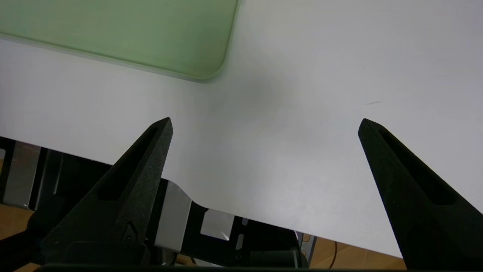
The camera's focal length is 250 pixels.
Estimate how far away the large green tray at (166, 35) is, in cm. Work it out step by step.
Physical size ~ 29.3 cm
Edges: (27, 39), (229, 39)
Apparent size = 229 - 27 = 202 px
Distance = focal length * physical size / apparent size = 250 * 29.3 / 202 = 36.3 cm
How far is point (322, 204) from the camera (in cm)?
32.5
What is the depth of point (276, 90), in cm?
32.5
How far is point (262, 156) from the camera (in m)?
0.33
